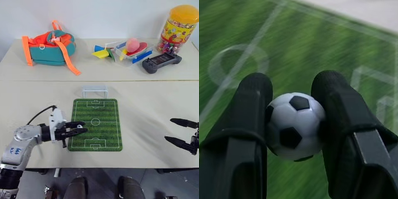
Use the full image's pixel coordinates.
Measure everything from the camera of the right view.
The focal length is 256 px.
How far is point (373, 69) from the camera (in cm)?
18.8
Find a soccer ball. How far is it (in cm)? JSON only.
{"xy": [293, 125], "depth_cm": 7.5}
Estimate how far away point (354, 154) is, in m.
0.059
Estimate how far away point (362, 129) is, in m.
0.064
